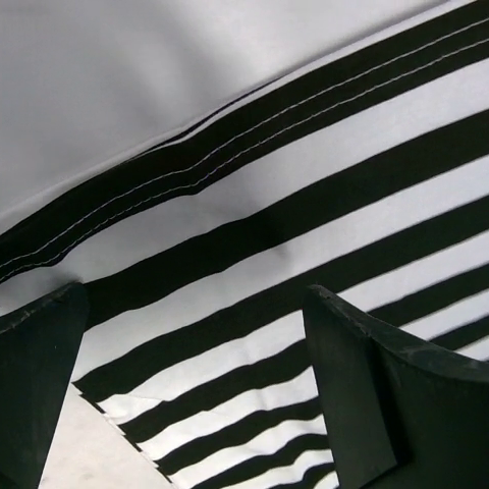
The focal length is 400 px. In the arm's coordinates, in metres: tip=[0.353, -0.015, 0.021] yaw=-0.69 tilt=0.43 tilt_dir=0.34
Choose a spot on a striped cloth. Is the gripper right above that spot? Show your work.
Striped cloth: at (373, 177)
Where the gripper would land: (187, 278)
Gap right in the image ≈ 0.072 m
Gap up in the image ≈ 0.037 m
Image right, in the arm's axes = (cos(yaw), sin(yaw)) = (cos(-0.69), sin(-0.69)) = (0.771, -0.637)
Image up, in the arm's axes = (-sin(yaw), cos(yaw)) = (0.637, 0.771)
Move = gap right * image right + gap up * image up = 0.072 * (0.771, -0.637) + 0.037 * (0.637, 0.771) = (0.079, -0.017) m
New position = tip + move = (0.353, -0.015) + (0.079, -0.017) = (0.432, -0.032) m
Distance to move = sqrt(0.079^2 + (-0.017)^2) = 0.081 m
Lined up (within 0.02 m)? 0.081 >= 0.02, so no
